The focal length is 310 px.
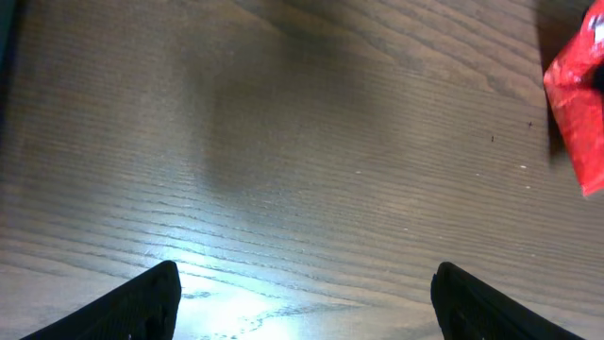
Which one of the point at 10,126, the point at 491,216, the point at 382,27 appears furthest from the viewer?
the point at 491,216

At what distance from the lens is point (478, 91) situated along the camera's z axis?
0.241m

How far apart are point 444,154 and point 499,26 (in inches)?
4.47

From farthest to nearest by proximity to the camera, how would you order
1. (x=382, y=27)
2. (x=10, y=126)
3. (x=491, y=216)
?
1. (x=491, y=216)
2. (x=382, y=27)
3. (x=10, y=126)

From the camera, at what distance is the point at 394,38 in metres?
0.225

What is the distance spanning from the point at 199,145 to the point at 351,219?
0.386ft

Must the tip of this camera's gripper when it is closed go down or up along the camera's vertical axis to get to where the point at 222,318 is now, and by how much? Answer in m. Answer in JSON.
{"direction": "down", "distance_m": 0.067}

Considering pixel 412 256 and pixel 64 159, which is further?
pixel 412 256

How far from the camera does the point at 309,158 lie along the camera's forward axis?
216 mm

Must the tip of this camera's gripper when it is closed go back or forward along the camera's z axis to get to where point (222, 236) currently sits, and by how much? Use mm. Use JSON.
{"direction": "forward", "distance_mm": 111}

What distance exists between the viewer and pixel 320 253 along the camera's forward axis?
0.721ft

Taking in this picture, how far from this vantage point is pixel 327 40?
215 millimetres

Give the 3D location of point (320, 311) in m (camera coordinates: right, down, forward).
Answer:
(0.012, 0.102, 0.221)

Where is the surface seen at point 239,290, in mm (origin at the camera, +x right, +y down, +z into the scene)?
(-44, 82, 209)

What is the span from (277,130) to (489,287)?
6.32 inches

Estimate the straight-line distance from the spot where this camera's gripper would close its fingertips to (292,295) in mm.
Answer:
134

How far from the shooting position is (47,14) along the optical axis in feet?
0.592

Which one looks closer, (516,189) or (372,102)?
(372,102)

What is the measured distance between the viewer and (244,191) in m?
0.208

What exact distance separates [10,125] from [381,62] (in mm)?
240

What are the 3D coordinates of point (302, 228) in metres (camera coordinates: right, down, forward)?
(-0.001, 0.041, 0.217)

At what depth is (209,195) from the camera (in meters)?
0.203

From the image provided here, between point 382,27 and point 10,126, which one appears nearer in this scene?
point 10,126

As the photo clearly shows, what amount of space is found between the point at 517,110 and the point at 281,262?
225 mm

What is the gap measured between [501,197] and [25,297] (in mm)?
341

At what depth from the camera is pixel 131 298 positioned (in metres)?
0.074

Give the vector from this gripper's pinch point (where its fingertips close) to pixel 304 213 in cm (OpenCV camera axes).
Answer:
(0.1, -0.3, 12.1)
